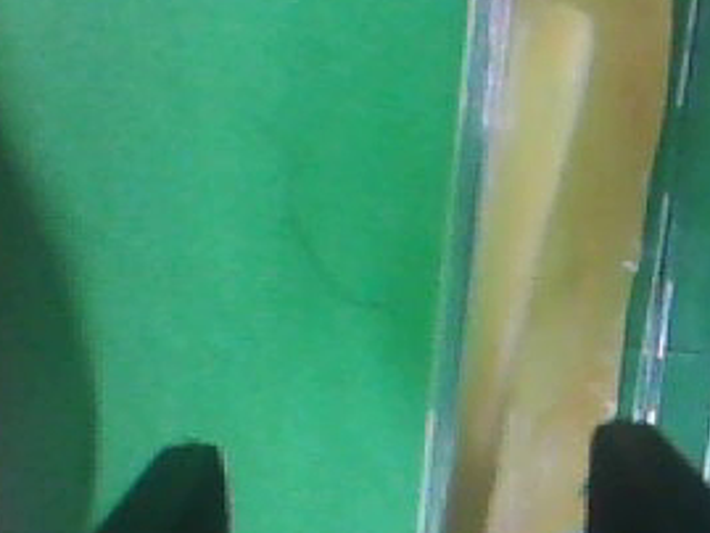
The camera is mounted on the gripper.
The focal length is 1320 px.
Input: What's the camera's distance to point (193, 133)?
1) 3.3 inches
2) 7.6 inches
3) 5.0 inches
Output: 2) 7.6 inches
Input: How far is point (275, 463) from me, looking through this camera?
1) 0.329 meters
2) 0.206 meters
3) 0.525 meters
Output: 2) 0.206 meters
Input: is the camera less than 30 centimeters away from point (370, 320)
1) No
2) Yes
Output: 2) Yes
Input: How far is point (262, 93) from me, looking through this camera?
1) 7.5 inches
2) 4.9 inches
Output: 1) 7.5 inches
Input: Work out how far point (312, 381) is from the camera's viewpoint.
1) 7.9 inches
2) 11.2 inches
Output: 1) 7.9 inches
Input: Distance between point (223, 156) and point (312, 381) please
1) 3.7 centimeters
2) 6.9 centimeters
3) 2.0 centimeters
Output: 1) 3.7 centimeters
